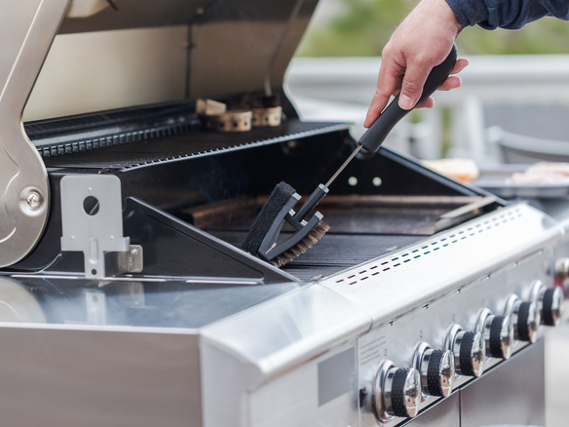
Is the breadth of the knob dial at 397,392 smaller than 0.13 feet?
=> no
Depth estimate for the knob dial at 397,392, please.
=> The knob dial at 397,392 sits about 6.0 feet away.
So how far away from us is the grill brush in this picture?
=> Close to 6.2 feet.
